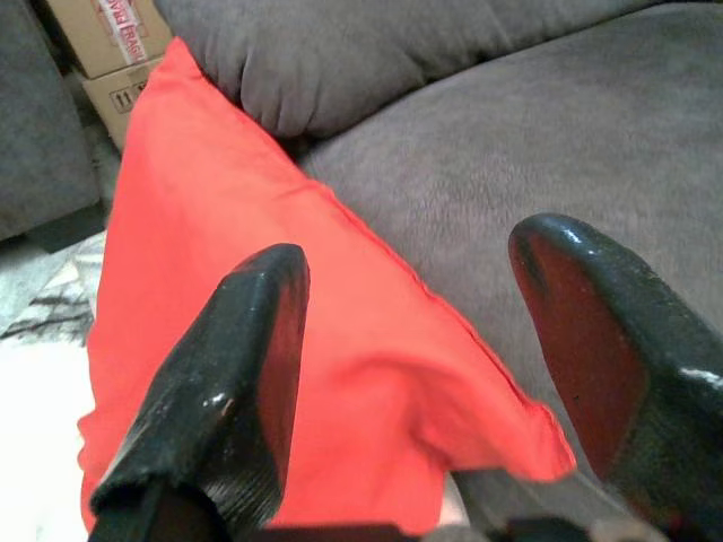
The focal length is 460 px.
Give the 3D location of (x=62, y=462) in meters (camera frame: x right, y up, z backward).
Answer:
(-0.419, -0.280, -0.640)

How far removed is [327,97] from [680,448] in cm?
34.2

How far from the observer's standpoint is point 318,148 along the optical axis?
383 mm

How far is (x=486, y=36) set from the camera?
407 mm

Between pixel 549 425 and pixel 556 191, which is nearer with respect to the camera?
pixel 549 425

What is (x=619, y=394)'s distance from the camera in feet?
0.22

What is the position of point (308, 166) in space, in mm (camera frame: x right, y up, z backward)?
(-42, 82, -380)

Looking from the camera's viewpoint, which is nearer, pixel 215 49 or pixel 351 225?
pixel 351 225

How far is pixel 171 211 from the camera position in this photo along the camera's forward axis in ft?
0.97

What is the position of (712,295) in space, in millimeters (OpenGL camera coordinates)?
(167, -15, -214)

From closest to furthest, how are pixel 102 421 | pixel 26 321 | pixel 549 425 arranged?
pixel 549 425 < pixel 102 421 < pixel 26 321

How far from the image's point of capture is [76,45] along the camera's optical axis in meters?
0.90

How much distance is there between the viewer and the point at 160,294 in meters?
0.31

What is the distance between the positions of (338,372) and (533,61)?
32.0 centimetres

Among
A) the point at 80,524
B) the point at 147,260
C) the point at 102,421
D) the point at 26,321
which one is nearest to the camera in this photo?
the point at 147,260

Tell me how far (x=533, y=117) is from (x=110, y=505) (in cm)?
33.7

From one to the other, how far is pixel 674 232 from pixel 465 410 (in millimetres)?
145

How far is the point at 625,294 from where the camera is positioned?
67 millimetres

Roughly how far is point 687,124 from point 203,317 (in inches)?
13.19

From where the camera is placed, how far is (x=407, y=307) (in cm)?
22.6

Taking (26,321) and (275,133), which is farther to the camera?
(26,321)

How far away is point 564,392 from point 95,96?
1.14 metres

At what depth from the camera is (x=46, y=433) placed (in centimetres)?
67.4
